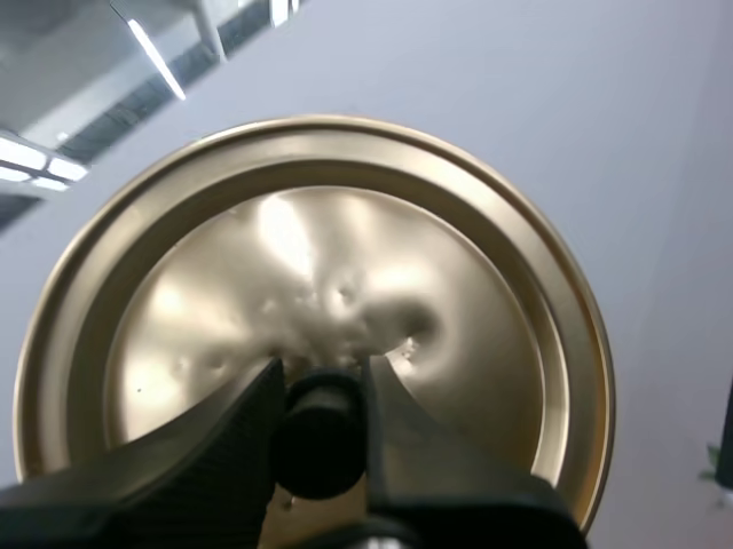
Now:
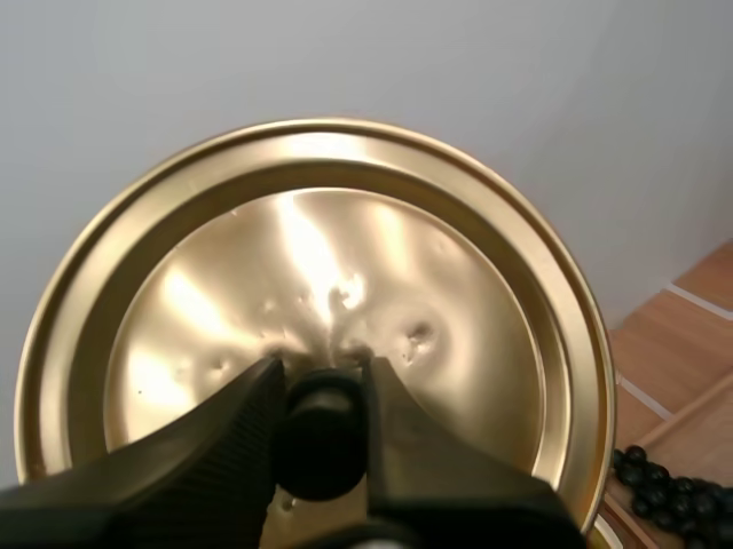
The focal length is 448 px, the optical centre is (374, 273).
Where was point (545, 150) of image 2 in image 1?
[649, 305]
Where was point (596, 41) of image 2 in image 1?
[666, 209]
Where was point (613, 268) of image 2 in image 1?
out of view
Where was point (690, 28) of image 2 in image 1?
out of view
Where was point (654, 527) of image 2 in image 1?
out of view
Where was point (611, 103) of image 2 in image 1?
[701, 251]
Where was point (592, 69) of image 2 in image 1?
[671, 230]
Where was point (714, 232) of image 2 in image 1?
out of view
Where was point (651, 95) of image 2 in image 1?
out of view
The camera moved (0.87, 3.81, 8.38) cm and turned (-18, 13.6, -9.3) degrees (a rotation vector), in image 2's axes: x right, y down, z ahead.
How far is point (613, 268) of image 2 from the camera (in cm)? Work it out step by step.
Match in image 1: out of view, so can't triangulate
Estimated depth ≈ 58.0 cm
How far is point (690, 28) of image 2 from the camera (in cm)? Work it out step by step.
Match in image 1: out of view, so can't triangulate
Estimated depth ≈ 45.2 cm
